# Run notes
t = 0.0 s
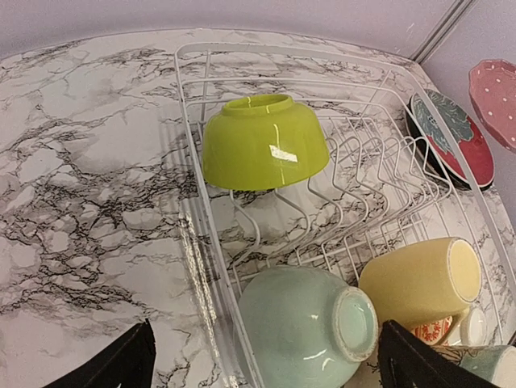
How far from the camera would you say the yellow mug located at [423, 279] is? 18.2cm
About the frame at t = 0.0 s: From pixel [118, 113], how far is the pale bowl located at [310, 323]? 30.4cm
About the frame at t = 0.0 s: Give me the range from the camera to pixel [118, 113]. 28.8cm
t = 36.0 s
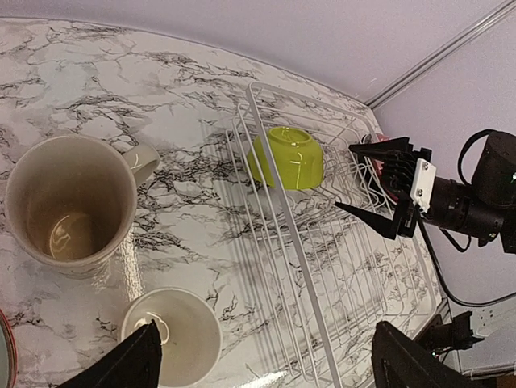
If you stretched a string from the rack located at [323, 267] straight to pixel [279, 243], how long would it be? 9.5cm
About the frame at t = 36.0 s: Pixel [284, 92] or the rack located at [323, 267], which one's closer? the rack located at [323, 267]
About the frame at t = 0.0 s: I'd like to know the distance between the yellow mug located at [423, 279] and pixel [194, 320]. 19.6cm
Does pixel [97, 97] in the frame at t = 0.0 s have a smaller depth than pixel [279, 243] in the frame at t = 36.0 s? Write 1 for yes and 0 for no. 1
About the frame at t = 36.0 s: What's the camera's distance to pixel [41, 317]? 19.1cm
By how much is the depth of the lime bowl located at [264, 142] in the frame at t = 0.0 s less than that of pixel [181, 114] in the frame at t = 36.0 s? 20.8cm
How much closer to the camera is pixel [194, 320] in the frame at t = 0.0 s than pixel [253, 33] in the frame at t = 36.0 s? 30.7cm
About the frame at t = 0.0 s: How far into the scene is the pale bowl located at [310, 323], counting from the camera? 15.4cm
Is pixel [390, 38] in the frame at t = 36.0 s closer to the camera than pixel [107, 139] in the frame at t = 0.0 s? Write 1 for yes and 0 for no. 0
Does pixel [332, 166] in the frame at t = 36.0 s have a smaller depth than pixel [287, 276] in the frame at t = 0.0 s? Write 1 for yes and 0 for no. 0
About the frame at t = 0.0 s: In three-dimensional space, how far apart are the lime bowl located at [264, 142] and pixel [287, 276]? 9.6cm
